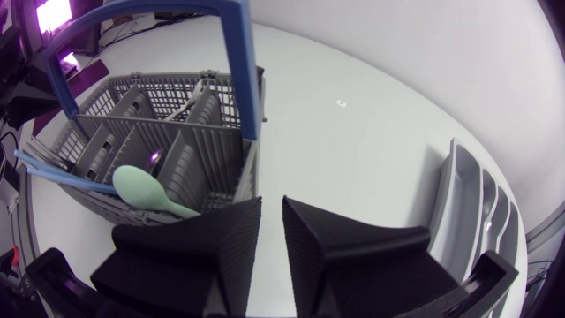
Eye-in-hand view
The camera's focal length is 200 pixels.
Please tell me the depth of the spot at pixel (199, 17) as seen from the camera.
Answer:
749 mm.
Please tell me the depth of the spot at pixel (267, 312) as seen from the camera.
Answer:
152 mm.
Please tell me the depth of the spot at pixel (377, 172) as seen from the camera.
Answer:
271 mm.
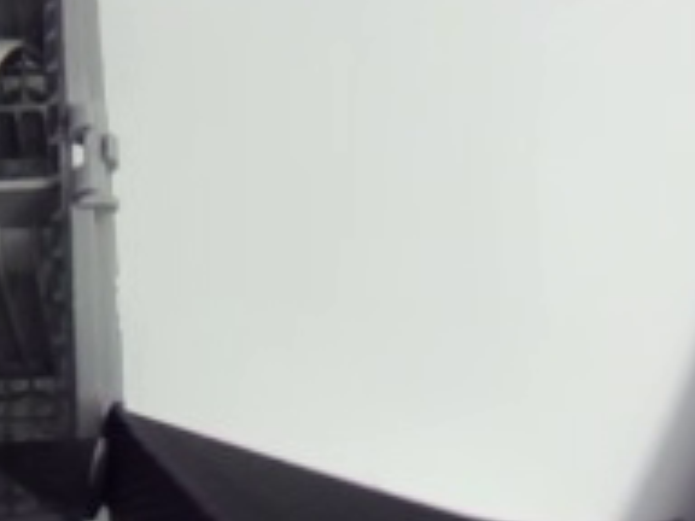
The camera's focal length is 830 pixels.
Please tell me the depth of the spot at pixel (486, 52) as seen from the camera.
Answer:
316 mm.
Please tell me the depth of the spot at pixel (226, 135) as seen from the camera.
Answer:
270 mm.
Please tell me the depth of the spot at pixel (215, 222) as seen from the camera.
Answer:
256 mm.
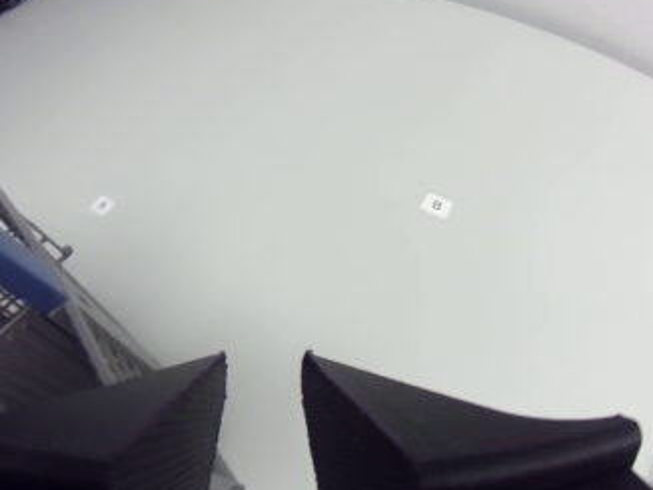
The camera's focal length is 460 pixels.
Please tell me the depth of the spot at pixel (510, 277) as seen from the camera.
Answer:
250 mm.
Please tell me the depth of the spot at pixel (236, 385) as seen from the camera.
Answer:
229 mm.
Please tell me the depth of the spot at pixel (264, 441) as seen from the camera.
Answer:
211 mm.
